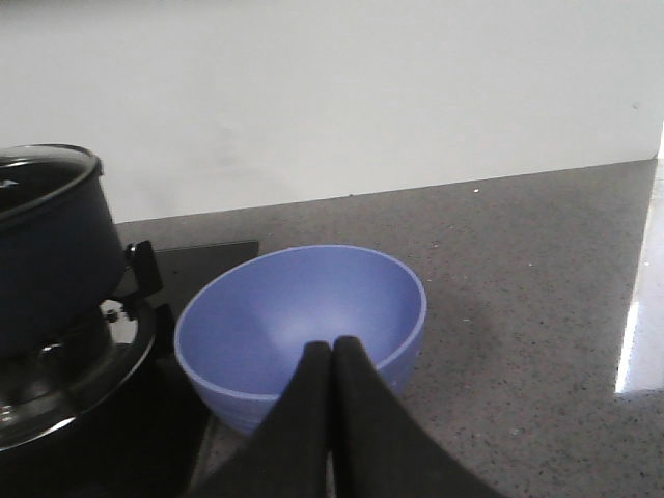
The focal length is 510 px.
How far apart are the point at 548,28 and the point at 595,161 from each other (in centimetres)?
17.6

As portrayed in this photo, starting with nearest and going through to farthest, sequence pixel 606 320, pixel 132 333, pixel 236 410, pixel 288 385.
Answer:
1. pixel 288 385
2. pixel 236 410
3. pixel 606 320
4. pixel 132 333

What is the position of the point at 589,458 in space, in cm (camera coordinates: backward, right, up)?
(-27.4, 13.5, -11.7)

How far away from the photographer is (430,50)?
1.839 feet

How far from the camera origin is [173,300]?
1.528 feet

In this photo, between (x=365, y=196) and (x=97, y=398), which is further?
(x=365, y=196)

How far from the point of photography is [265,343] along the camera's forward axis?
0.370 meters

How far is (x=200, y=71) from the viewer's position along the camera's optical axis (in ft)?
1.855

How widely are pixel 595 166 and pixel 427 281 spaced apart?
0.312 m

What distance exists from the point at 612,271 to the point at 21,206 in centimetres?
43.3

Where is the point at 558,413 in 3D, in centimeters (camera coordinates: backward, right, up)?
(-30.2, 13.1, -10.3)

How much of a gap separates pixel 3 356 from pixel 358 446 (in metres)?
0.312

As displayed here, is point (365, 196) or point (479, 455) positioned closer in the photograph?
point (479, 455)

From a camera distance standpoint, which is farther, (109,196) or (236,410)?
(109,196)

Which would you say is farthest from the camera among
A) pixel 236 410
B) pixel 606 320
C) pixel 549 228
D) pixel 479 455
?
pixel 549 228

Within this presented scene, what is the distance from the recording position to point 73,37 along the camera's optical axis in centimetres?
54.6

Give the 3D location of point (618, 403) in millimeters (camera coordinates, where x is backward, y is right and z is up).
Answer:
(-304, 168, -98)

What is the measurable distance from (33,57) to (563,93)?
1.935ft

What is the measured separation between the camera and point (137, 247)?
432 millimetres

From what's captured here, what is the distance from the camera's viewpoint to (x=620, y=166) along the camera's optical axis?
1.990 ft

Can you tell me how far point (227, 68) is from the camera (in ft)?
1.854

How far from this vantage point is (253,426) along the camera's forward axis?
257 mm

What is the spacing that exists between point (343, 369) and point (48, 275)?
27.7 cm
